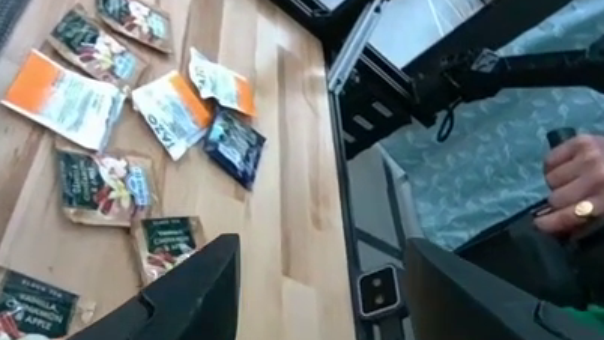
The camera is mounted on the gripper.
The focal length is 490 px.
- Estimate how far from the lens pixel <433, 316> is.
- 91 millimetres
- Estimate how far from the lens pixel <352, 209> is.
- 567 millimetres
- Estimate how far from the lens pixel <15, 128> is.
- 312 millimetres
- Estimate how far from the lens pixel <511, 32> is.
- 2326 millimetres
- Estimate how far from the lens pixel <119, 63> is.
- 404 millimetres
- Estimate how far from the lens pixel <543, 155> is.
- 2267 millimetres
